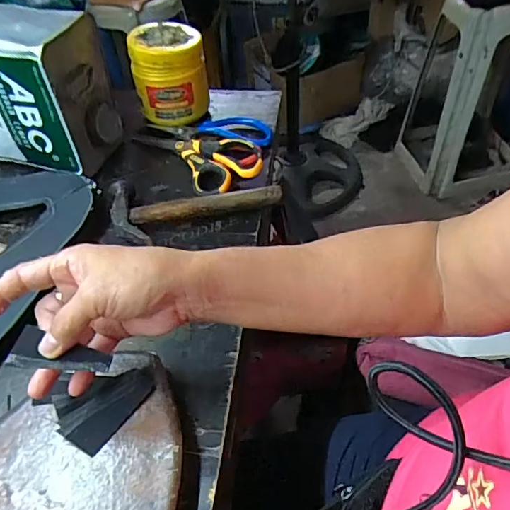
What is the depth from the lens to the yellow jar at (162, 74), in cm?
64.7
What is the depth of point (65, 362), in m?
0.329
